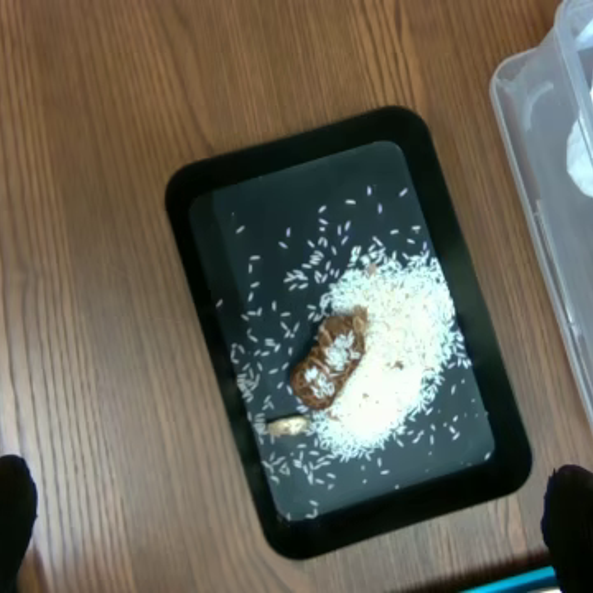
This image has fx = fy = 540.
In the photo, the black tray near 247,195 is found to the left of the gripper.
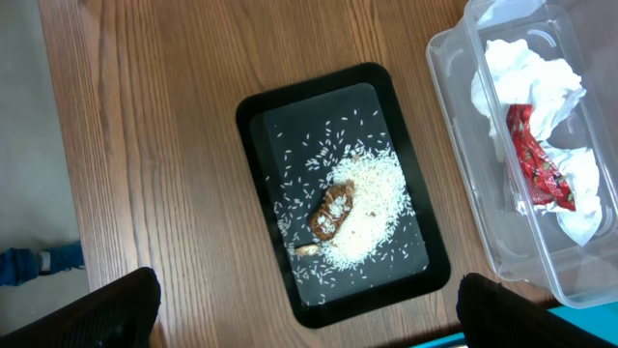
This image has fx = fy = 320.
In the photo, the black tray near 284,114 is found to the left of the gripper.
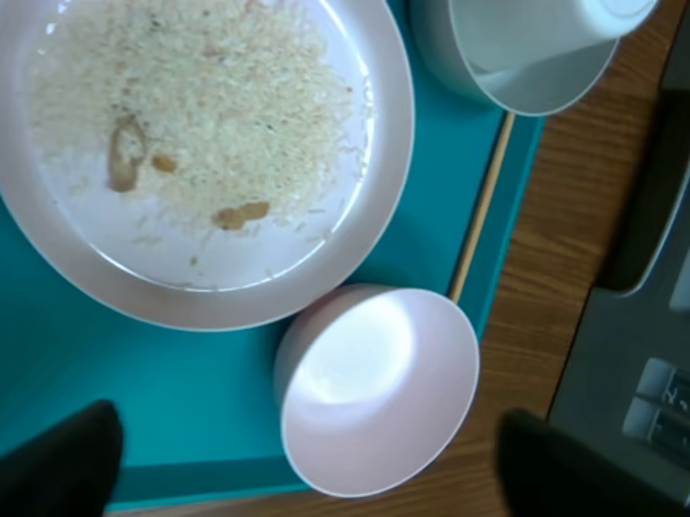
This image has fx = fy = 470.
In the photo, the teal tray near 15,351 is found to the left of the gripper.
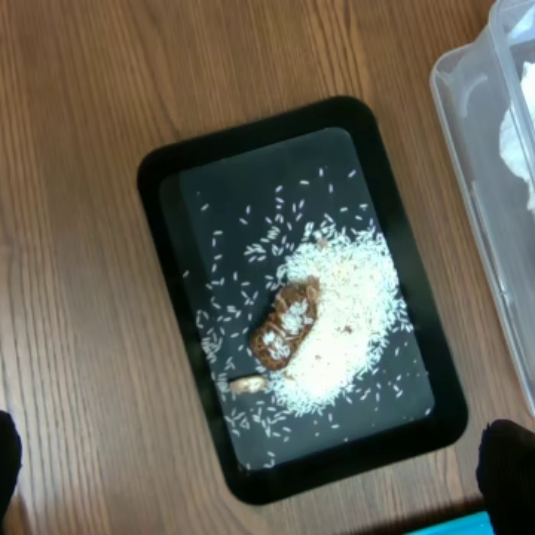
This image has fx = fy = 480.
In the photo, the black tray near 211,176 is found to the left of the gripper.
